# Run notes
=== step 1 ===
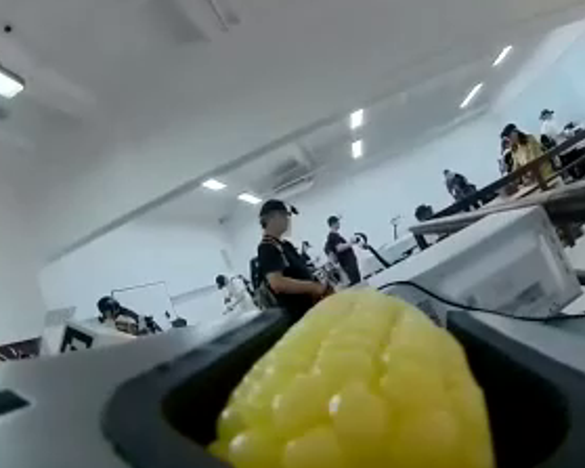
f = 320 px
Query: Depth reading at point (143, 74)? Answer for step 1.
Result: roughly 277 cm
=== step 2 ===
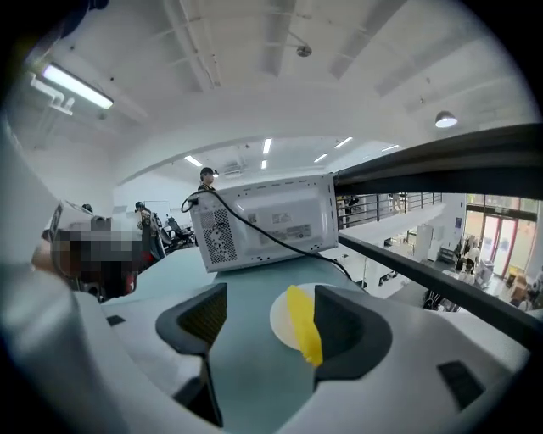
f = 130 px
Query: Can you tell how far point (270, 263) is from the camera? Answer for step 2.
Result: roughly 40 cm
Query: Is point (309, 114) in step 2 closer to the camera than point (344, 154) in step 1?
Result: yes
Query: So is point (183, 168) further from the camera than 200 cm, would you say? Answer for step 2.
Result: yes
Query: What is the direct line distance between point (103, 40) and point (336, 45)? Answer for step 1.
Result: roughly 203 cm
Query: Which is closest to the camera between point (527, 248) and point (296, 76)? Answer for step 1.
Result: point (527, 248)
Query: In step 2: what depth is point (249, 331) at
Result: roughly 17 cm
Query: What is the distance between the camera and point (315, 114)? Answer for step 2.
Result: roughly 203 cm
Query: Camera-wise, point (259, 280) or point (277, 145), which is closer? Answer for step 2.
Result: point (259, 280)
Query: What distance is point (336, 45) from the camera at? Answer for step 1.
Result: roughly 245 cm
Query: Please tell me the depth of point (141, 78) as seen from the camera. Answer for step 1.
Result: roughly 278 cm
